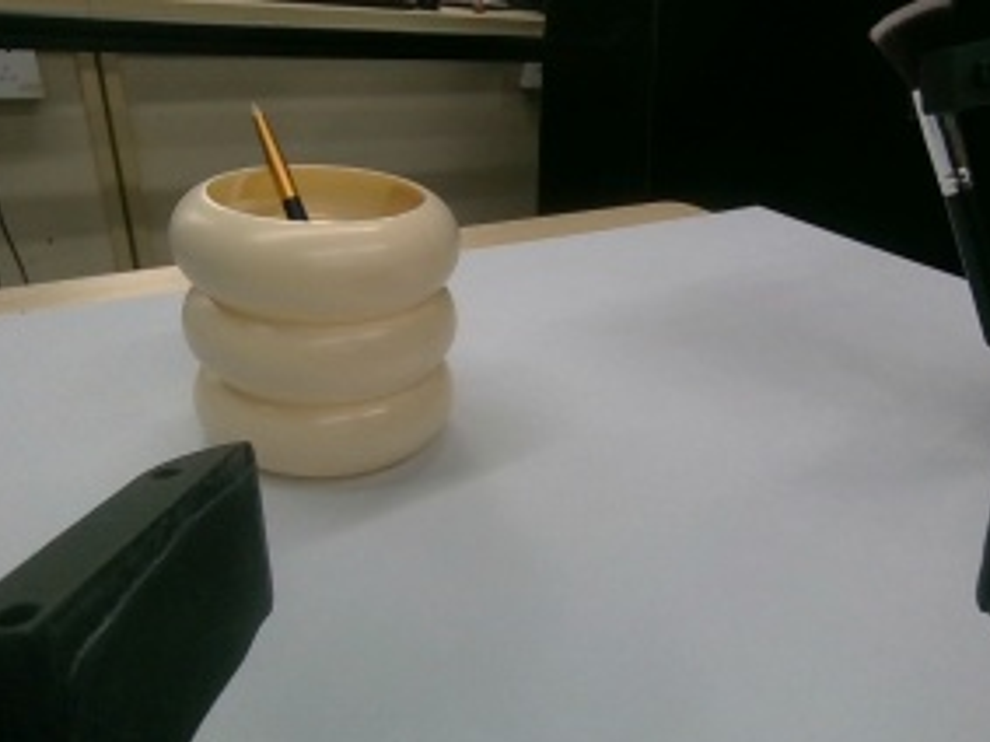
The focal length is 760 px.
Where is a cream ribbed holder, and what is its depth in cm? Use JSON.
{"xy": [316, 320], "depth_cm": 25.6}
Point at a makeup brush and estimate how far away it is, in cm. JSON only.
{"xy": [904, 40], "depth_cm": 30.2}
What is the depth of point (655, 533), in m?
0.286
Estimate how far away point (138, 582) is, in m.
0.063
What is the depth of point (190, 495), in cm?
7.3
